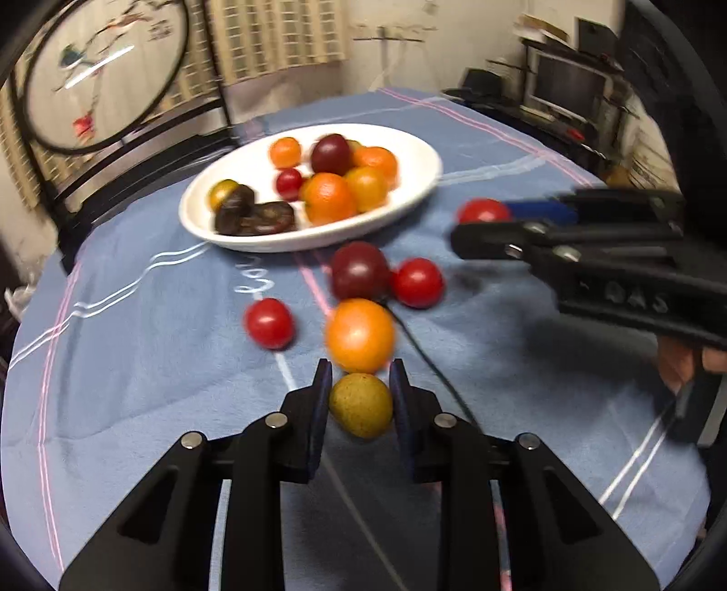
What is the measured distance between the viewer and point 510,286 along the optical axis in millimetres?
172

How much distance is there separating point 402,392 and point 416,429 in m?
0.020

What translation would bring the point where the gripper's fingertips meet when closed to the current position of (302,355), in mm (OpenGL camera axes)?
(-32, 3, -22)

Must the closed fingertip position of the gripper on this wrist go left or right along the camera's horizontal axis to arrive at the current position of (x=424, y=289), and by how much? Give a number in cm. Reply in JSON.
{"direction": "right", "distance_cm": 3.6}

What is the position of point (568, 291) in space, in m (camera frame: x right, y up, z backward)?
(0.057, 0.002, -0.060)

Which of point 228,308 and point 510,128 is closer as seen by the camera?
point 228,308

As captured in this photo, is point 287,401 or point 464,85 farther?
point 464,85

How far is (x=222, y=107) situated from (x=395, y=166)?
0.967ft

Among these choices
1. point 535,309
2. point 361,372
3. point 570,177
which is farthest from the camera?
point 570,177

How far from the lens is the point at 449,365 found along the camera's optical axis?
14.1 centimetres

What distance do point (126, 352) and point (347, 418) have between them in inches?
7.12

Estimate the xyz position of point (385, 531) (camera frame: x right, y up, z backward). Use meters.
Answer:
(0.011, -0.102, -0.091)

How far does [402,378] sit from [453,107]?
0.556 m

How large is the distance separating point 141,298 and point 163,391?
0.101m

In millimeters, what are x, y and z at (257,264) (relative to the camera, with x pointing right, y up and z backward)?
(-78, 26, -202)

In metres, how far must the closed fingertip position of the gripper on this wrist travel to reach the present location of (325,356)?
0.029

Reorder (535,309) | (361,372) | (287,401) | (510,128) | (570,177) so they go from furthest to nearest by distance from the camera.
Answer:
(510,128)
(570,177)
(535,309)
(361,372)
(287,401)

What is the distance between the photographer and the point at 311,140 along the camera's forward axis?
1.048 ft

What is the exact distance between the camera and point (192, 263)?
0.686 ft

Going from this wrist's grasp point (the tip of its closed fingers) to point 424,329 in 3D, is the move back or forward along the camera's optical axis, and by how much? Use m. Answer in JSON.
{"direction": "forward", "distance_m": 0.027}

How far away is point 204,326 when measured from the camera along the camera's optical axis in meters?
0.168

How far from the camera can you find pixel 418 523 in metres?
0.092

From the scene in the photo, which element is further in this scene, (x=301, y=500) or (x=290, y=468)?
(x=301, y=500)

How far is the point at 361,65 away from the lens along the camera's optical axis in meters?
0.844

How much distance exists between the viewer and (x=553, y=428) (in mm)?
109

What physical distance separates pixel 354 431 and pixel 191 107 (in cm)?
113.6

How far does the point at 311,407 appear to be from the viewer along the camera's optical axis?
89 millimetres
